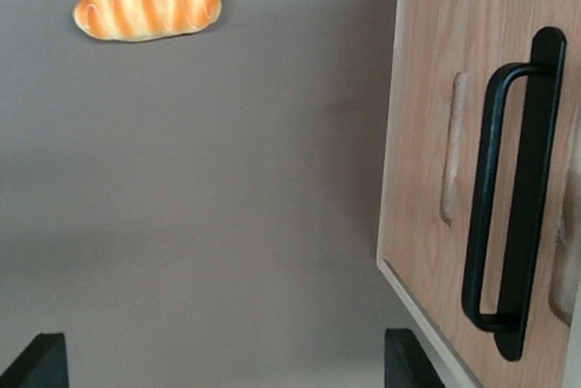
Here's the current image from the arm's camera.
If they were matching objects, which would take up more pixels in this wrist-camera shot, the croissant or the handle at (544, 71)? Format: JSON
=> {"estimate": "the handle"}
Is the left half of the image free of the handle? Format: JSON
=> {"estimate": "yes"}
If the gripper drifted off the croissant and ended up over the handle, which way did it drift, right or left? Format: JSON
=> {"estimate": "right"}
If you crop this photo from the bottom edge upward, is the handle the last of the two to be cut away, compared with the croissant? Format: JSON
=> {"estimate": "no"}
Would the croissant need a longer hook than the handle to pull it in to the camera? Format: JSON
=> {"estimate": "yes"}
